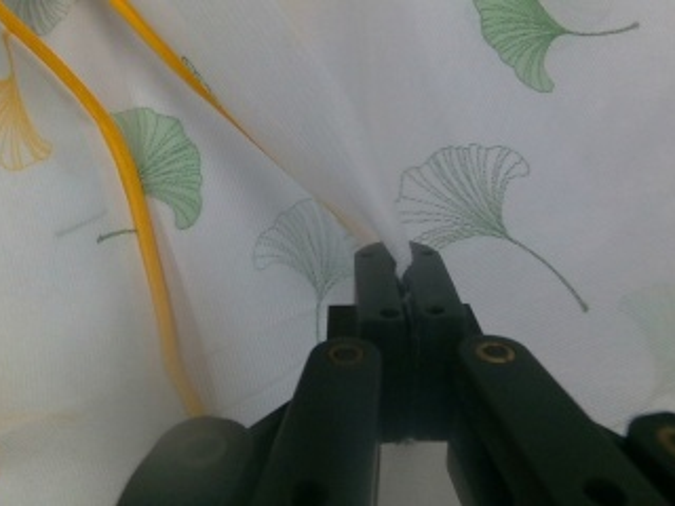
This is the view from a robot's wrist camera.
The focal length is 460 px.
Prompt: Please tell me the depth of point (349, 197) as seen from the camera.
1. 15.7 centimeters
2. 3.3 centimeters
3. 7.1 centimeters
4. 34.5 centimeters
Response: 1

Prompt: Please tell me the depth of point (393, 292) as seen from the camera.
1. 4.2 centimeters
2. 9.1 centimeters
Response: 2

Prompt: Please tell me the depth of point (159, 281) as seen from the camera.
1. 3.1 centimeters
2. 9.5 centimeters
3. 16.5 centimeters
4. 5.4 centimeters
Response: 3

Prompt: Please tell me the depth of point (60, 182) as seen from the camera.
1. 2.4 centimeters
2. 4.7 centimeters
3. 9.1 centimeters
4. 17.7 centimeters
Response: 4

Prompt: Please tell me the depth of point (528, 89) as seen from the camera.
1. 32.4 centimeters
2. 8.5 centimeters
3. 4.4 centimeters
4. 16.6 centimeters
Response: 4

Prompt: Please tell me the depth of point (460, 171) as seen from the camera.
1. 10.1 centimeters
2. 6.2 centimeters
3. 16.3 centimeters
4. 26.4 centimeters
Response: 3

